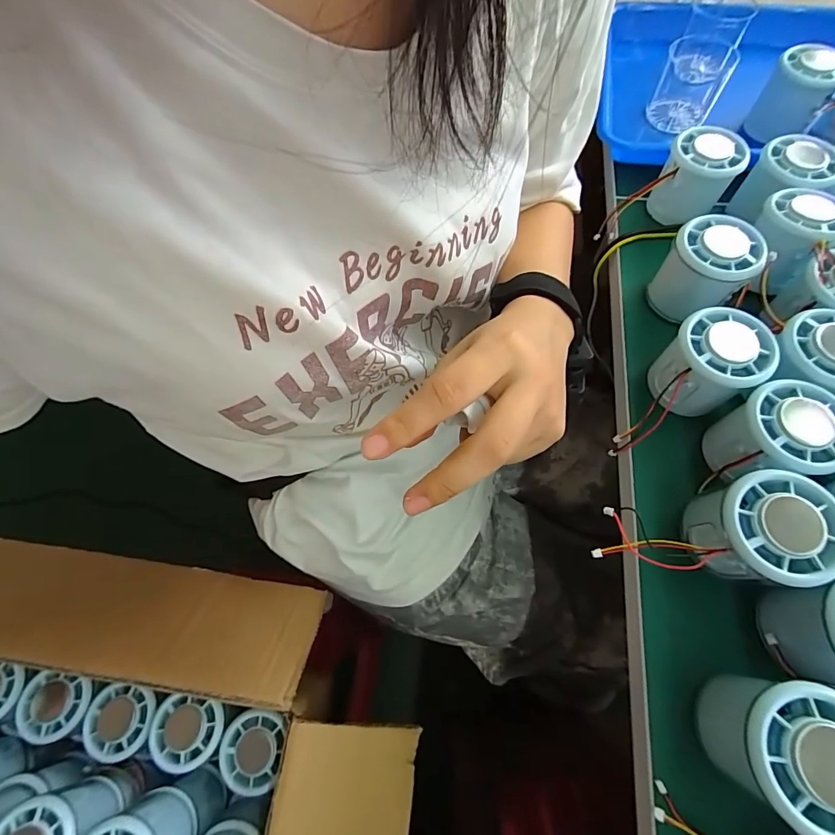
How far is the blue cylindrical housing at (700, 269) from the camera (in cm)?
30.8
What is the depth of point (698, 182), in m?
0.322
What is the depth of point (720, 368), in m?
0.253
